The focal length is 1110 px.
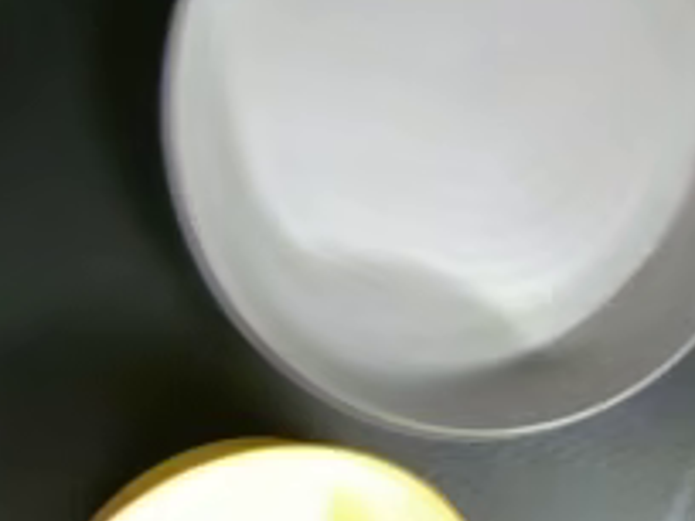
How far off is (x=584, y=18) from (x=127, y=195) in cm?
14.0

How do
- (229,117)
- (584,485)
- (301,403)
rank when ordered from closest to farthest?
(229,117)
(301,403)
(584,485)

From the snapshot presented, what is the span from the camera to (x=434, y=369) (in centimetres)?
32.3

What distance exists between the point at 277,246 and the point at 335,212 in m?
0.02

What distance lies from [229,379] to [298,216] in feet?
0.16

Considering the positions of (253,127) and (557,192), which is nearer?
(253,127)

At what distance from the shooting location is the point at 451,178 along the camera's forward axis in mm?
319

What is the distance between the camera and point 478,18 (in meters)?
0.31

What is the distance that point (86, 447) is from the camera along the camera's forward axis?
1.009 feet

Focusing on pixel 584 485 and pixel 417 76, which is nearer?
pixel 417 76

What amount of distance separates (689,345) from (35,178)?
0.19m

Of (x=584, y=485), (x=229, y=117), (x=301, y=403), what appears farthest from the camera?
(x=584, y=485)

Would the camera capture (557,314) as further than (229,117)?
Yes

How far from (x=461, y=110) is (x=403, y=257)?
0.04 metres

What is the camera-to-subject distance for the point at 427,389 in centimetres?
32.0

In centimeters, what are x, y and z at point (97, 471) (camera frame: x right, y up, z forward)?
(-6.5, -5.6, 30.9)

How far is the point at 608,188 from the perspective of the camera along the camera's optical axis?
1.089 ft

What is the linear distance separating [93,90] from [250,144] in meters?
0.04

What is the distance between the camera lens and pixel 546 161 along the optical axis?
1.068ft

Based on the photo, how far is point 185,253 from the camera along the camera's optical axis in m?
0.31

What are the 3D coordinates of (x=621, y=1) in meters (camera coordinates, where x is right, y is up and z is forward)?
(0.083, 0.078, 0.322)

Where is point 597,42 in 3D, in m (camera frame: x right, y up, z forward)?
(0.076, 0.066, 0.323)

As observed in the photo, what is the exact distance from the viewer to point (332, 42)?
0.30 metres
